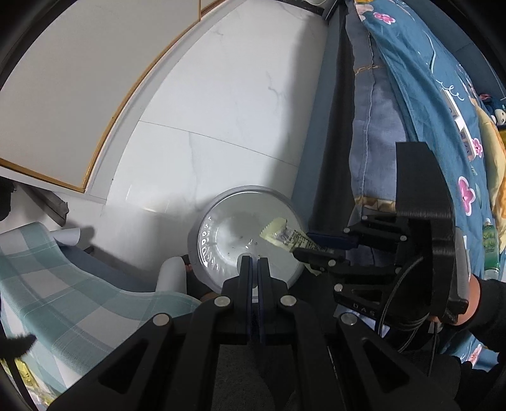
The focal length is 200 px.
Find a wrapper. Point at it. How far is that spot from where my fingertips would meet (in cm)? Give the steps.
Where the fingertips would meet: at (252, 266), depth ≈ 13.1 cm
Wrapper: at (283, 236), depth ≈ 21.6 cm
Forward = object depth - fingertip depth = 21.6 - 13.1 = 8.5 cm
Right of the fingertips ≈ 3.5 cm
Down from the fingertips ≈ -1.2 cm
Distance = sqrt(forward^2 + right^2 + down^2) = sqrt(8.5^2 + 3.5^2 + (-1.2)^2) = 9.3 cm
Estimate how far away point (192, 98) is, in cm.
57.0
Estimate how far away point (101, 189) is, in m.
0.460
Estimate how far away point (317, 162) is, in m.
0.429
